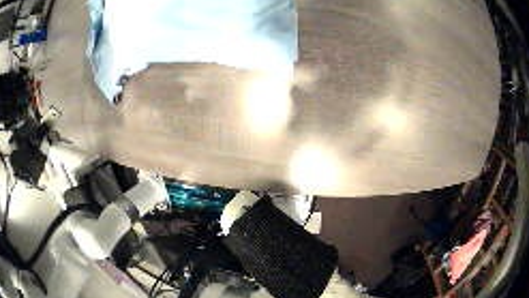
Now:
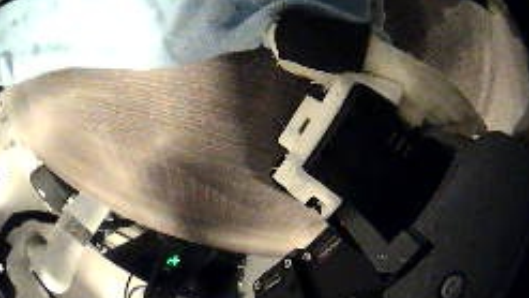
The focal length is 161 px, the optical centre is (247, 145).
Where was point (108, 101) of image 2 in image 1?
[207, 99]
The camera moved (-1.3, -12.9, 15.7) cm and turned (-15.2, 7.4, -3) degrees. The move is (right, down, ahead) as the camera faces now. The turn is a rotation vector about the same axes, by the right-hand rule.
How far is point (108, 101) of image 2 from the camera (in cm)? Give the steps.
Same point in image 1: (207, 99)
Lens distortion: too large to triangulate
Depth: about 7.6 cm
